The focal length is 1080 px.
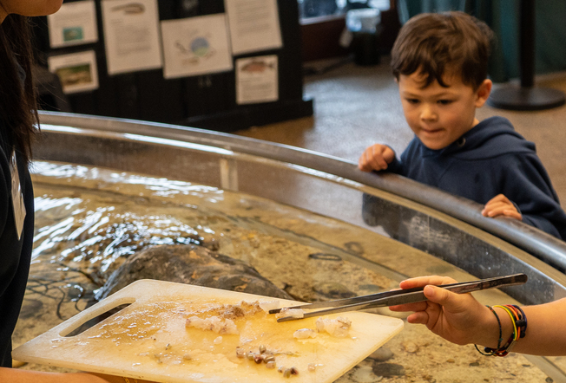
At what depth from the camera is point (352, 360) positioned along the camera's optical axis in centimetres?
132

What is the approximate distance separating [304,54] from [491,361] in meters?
5.15

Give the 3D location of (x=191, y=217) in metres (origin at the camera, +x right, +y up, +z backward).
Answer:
(-0.20, -0.06, -2.41)

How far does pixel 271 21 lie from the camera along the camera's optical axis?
218 inches

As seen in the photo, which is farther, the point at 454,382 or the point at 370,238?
the point at 370,238

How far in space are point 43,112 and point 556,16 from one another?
4.04 m

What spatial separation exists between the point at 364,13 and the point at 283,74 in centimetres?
135

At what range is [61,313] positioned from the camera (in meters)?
2.08

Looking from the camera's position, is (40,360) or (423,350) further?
(423,350)

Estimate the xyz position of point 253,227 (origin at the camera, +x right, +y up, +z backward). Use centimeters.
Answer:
(-6, -8, -235)

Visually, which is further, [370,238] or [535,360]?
[370,238]

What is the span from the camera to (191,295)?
1486 millimetres

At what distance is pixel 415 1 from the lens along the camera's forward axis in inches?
254

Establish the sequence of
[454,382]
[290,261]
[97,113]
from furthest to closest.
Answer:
[97,113], [290,261], [454,382]

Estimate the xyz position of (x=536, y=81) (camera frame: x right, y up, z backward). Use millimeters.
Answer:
(1468, 640, -6163)

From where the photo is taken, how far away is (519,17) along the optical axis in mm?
5777

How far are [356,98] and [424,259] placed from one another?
4018 millimetres

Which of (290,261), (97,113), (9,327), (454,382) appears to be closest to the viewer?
(9,327)

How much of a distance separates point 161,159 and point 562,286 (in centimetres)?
115

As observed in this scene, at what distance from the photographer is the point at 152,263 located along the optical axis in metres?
2.15

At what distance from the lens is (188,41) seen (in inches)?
212

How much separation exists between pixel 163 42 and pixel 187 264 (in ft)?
11.0

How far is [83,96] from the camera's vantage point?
206 inches
